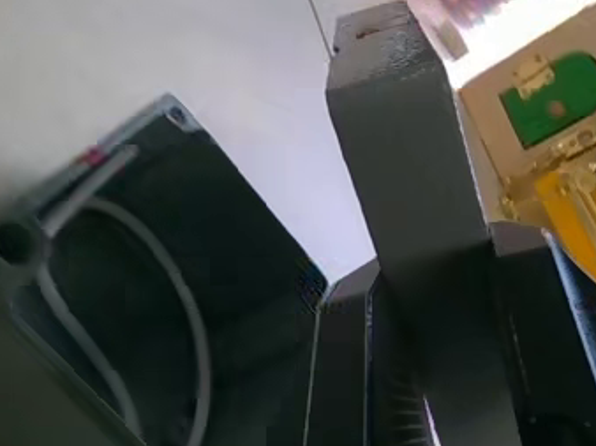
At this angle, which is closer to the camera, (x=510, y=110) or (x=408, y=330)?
(x=408, y=330)

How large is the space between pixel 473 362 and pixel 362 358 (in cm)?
2.3

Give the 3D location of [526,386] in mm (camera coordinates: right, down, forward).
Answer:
(21, 15, 61)

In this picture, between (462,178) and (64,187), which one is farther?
(64,187)

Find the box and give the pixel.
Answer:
[124, 337]

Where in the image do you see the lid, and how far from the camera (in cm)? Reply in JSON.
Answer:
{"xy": [408, 168], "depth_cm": 8.3}

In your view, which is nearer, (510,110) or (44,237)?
(44,237)

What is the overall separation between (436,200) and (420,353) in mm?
21

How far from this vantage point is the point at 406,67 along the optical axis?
82mm

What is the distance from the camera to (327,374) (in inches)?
2.85

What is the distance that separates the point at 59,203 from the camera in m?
0.12

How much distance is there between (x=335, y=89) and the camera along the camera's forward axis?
83mm

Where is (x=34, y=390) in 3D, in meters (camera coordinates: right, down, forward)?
(-0.039, 0.025, 0.106)

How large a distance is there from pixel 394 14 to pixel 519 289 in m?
0.07

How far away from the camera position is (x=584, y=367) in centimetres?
6.1

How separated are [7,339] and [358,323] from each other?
55mm

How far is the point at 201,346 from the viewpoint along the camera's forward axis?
176 millimetres

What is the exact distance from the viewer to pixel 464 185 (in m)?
0.08

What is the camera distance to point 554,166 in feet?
1.70
